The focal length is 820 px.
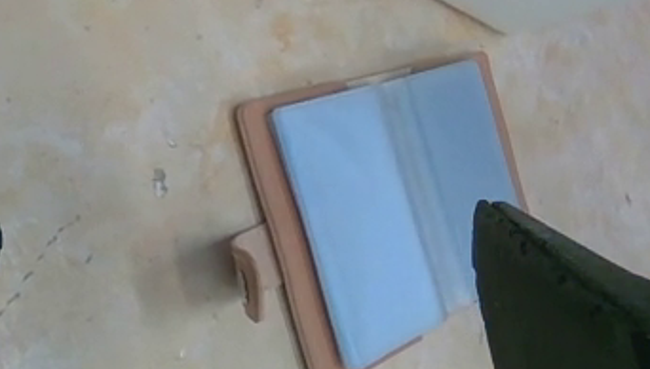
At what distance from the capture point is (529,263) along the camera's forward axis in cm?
12.6

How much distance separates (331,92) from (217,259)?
8.8 cm

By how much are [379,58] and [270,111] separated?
77 mm

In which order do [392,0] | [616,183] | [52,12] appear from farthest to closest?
[616,183] > [392,0] > [52,12]

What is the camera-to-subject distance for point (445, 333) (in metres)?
0.350

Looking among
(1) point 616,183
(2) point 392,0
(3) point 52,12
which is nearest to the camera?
(3) point 52,12

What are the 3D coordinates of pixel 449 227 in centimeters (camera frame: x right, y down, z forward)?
(5.0, 1.7, 34.9)

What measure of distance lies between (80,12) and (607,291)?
0.629ft

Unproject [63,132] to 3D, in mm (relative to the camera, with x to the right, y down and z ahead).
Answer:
(-78, -15, 237)

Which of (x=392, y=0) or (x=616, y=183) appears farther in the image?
(x=616, y=183)

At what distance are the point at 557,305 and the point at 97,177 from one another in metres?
0.163

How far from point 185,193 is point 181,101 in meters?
0.031

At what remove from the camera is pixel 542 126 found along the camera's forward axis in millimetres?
434

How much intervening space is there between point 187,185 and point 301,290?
0.055 m

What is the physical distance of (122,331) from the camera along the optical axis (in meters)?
0.241

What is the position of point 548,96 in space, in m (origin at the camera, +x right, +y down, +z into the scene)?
(0.116, -0.047, 0.444)

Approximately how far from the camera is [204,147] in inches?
10.79

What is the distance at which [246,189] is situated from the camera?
0.284m

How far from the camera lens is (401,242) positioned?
32.5cm

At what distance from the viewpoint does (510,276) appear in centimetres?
13.3

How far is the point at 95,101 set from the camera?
247 millimetres
